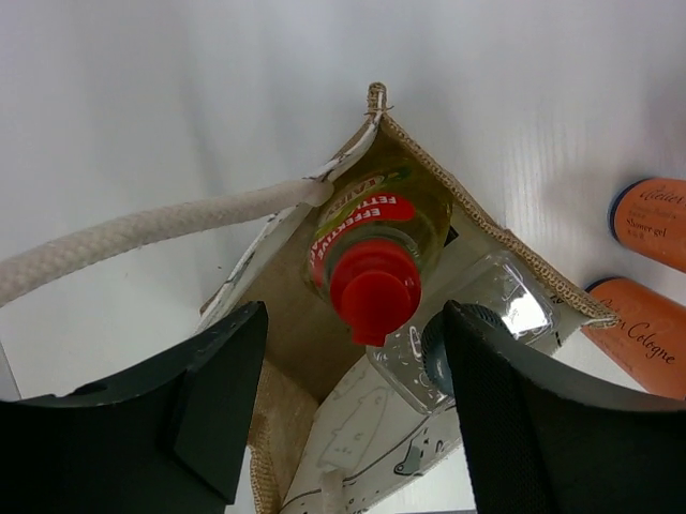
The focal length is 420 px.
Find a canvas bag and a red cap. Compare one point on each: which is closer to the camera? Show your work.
Canvas bag: pixel (337, 441), depth ≈ 26.7 cm
Red cap: pixel (375, 289), depth ≈ 12.3 cm
Depths: 12.3 < 26.7
Answer: red cap
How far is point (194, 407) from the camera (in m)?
0.09
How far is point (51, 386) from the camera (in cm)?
38.5
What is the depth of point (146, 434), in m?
0.07
